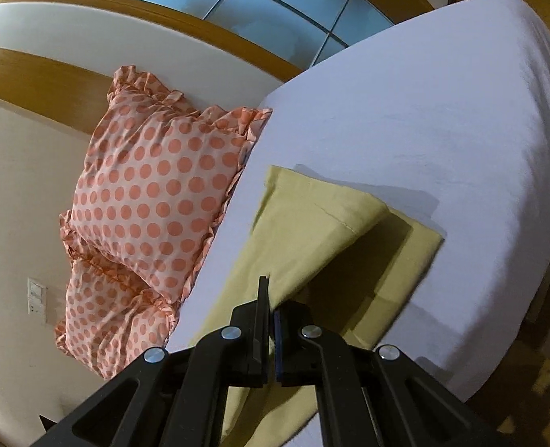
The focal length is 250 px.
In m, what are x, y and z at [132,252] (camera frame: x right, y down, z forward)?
(-0.285, 0.058, 0.436)

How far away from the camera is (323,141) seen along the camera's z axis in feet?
0.726

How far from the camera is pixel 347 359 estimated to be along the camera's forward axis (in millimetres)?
65

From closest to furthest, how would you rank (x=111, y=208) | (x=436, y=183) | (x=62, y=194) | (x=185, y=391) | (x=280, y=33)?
(x=185, y=391) → (x=436, y=183) → (x=111, y=208) → (x=62, y=194) → (x=280, y=33)

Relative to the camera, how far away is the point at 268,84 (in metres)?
0.610

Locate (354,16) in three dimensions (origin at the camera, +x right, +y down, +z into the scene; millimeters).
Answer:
(430, -1098, 924)

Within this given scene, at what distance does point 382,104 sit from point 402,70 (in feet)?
0.123

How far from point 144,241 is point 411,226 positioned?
0.450 m

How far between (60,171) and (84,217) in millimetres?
207

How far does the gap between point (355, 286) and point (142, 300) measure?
0.645 meters

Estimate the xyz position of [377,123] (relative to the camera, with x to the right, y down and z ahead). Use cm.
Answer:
(7.5, -7.3, 15.9)

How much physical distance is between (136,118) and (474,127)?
1.764 ft

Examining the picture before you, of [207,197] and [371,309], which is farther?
[207,197]

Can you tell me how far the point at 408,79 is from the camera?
140mm

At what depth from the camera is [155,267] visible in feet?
1.470

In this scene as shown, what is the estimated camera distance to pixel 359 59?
215 millimetres

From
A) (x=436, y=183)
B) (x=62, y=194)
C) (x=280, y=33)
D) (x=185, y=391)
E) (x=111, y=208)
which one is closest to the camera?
(x=185, y=391)

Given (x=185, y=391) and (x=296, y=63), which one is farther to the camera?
(x=296, y=63)

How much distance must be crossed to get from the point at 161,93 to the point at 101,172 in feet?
0.783

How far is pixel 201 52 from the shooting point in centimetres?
52.8

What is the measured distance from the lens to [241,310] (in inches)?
3.82

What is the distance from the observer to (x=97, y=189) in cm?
42.6

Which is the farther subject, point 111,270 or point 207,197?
point 111,270
